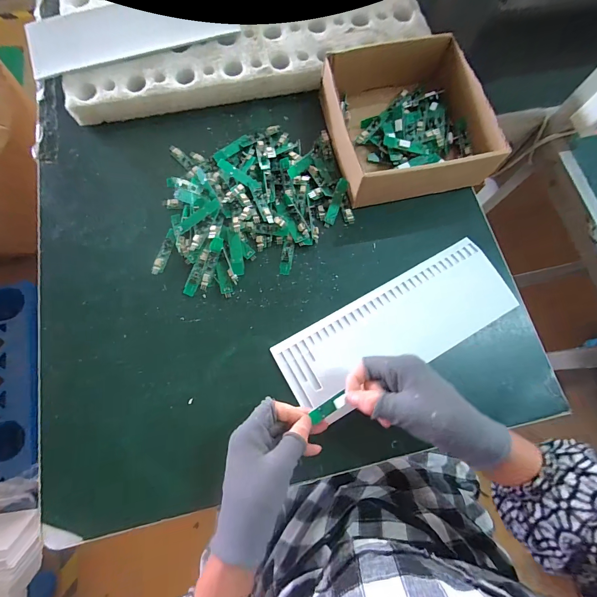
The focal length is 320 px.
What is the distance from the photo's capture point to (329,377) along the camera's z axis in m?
0.374

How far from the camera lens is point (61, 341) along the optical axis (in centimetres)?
38.0

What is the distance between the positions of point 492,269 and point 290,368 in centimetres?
29.1

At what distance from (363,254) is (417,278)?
0.075 m

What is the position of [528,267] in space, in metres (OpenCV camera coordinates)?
(0.429, -0.058, 0.592)

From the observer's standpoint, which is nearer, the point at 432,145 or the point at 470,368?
the point at 470,368

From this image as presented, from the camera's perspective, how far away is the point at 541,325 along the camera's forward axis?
0.600m

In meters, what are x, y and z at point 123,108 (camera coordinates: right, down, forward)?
(-0.251, -0.272, 0.454)

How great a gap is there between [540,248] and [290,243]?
456 millimetres

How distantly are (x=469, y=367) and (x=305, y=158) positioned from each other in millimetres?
345

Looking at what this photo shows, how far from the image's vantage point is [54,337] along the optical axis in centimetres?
38.1

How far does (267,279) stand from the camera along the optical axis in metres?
0.410

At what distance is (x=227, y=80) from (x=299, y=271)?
0.303 m

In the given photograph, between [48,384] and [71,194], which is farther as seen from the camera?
[71,194]

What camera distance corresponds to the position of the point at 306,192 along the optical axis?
42.7 centimetres

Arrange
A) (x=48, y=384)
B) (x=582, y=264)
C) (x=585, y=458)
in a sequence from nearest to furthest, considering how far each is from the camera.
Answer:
(x=585, y=458) → (x=48, y=384) → (x=582, y=264)

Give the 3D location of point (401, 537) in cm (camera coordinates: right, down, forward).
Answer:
(11.5, 26.7, 35.3)

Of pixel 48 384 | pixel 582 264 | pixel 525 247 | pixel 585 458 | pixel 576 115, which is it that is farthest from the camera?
pixel 525 247

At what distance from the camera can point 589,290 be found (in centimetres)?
48.3

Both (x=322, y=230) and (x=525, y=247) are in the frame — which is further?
(x=525, y=247)

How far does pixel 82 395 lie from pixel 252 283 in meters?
0.235

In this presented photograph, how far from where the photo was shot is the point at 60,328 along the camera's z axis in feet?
1.260

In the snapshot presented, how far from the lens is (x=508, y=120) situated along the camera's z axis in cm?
54.2
